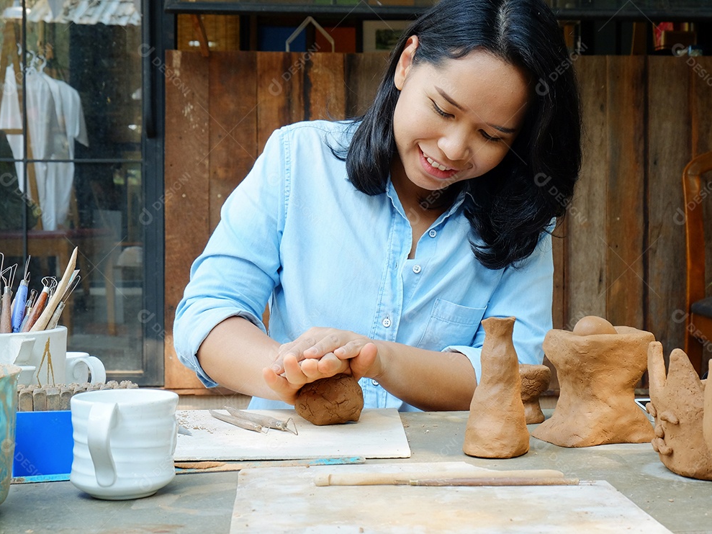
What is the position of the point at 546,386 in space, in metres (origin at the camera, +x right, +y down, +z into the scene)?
(0.30, 0.19, 1.26)

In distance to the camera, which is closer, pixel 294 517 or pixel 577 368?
pixel 294 517

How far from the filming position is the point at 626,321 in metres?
3.01

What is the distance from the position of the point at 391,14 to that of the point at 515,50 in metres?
1.35

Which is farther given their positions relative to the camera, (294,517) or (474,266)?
(474,266)

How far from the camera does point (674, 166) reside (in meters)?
2.96

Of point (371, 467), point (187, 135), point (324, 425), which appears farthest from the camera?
point (187, 135)

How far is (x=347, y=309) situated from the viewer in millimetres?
1584

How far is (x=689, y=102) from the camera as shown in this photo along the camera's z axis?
2942 millimetres

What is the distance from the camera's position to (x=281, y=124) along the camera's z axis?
2881mm

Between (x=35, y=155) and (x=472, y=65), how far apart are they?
6.82 feet

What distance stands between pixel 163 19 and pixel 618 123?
5.66ft

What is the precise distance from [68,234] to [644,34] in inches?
101

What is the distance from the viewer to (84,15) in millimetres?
2869

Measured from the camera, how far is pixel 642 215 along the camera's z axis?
298 cm

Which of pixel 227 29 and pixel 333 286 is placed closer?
pixel 333 286

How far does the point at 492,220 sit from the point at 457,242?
0.08 m

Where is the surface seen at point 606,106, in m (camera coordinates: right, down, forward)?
(0.94, -0.60, 2.95)

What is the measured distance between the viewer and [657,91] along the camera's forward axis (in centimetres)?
294

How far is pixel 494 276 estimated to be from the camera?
1621 millimetres

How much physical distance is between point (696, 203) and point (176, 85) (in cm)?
187

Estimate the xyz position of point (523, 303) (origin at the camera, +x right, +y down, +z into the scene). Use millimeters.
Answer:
(337, 73, 1588)

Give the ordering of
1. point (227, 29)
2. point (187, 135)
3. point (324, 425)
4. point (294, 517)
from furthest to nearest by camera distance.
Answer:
point (227, 29) > point (187, 135) > point (324, 425) > point (294, 517)
